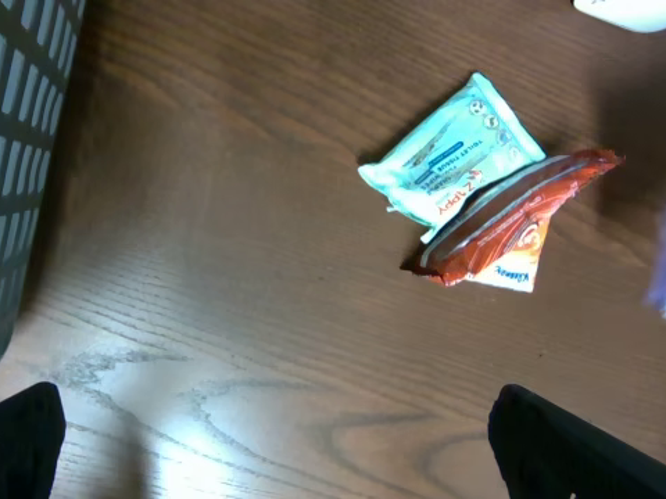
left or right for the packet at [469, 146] right
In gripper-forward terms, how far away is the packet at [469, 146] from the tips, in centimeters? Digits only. 26.8
